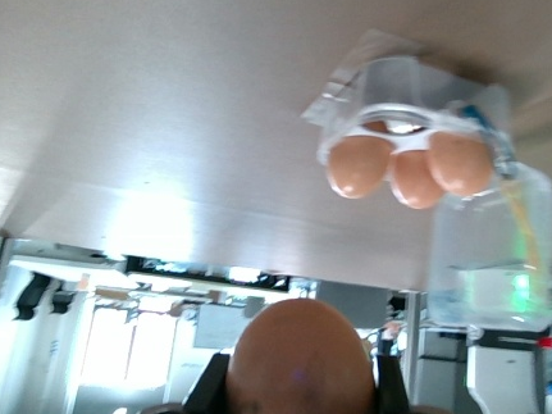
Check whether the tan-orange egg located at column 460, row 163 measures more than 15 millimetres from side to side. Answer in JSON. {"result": true}
